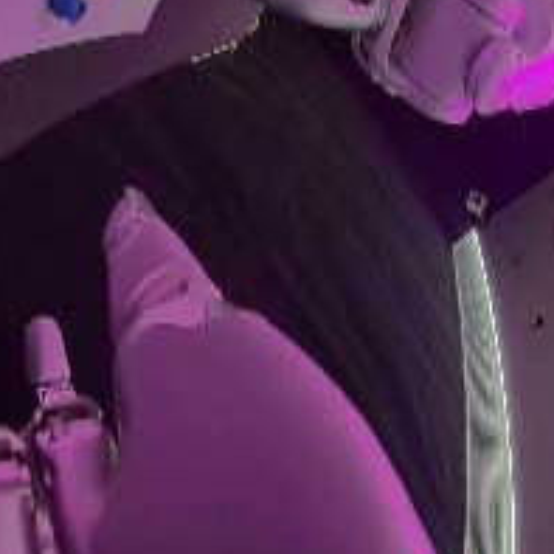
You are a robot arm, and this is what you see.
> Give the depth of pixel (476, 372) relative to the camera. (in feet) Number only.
6.2
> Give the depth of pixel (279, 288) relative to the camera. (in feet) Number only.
3.6
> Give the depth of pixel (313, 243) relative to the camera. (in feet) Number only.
4.4
